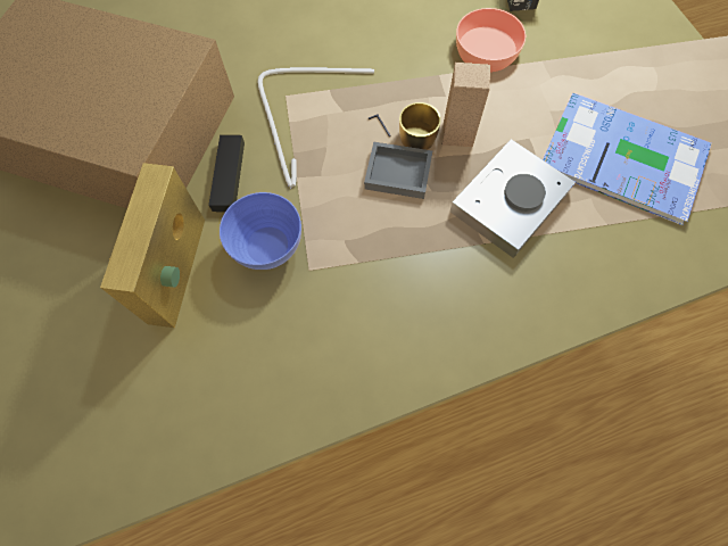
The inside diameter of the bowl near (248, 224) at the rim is 8 cm.
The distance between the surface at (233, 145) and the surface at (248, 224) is 11 cm.
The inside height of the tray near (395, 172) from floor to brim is 1 cm.
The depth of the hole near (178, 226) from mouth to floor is 1 cm.
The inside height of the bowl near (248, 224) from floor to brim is 4 cm.
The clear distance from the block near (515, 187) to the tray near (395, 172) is 3 cm.
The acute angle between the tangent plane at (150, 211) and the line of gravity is 90°.
